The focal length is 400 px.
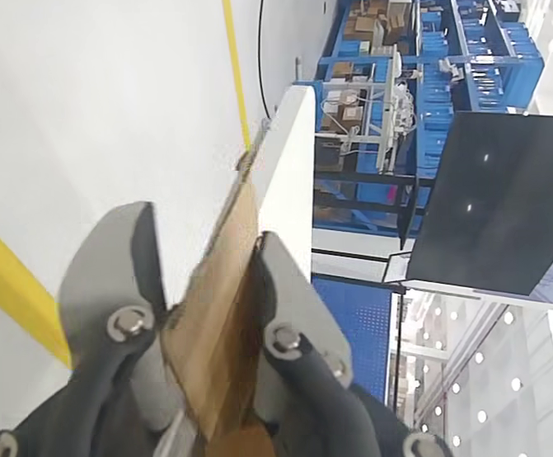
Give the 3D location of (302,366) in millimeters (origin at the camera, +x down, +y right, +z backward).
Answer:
(29, 6, -84)

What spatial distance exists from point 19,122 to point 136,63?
1.547 ft

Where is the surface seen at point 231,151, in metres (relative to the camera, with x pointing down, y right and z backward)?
(-0.385, -0.223, -1.986)

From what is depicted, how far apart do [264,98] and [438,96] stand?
6.551 feet

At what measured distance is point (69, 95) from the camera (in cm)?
84.3

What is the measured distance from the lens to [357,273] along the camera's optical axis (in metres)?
4.025

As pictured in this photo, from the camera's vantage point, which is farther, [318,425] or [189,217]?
[189,217]

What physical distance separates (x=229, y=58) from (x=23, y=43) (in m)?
1.222

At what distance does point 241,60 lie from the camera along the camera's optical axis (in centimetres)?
198.0

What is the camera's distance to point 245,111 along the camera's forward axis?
2127mm

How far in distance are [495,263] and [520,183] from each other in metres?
0.687

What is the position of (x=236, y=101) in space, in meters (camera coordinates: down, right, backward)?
(-0.632, -0.200, -1.973)

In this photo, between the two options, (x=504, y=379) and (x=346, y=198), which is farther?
(x=504, y=379)

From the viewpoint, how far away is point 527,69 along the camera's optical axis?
3891 mm

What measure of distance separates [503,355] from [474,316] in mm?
930

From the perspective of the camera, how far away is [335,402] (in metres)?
0.076

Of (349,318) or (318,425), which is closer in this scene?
(318,425)

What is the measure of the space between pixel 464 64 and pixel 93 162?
4.064 meters

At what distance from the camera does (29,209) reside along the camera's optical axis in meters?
0.759

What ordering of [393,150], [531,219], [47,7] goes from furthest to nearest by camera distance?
[393,150]
[531,219]
[47,7]

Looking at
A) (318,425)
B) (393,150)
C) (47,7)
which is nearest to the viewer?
(318,425)

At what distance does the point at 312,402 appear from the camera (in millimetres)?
76

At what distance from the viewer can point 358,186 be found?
295.8 cm
